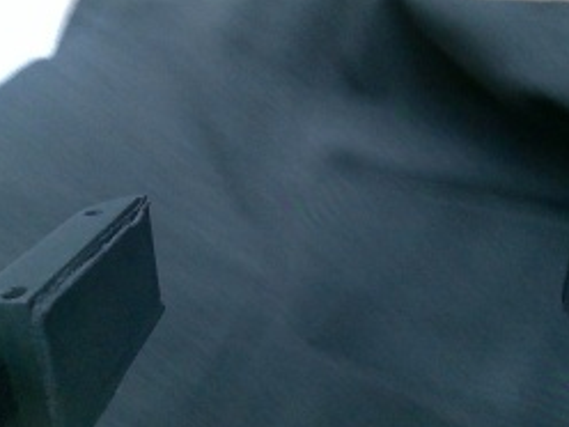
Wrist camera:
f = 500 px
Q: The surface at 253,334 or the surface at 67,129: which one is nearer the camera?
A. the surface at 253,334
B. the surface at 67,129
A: A
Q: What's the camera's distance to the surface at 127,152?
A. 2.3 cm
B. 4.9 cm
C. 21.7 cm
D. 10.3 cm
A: C
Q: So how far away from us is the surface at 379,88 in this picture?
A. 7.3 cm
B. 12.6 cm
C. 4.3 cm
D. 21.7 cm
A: D
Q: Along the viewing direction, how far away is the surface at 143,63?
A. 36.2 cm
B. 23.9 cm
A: B
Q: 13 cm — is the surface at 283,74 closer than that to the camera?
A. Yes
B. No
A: B
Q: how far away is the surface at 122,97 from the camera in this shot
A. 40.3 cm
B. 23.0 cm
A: B
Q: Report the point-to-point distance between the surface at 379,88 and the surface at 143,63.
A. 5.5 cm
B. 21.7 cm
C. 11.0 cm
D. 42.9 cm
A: C
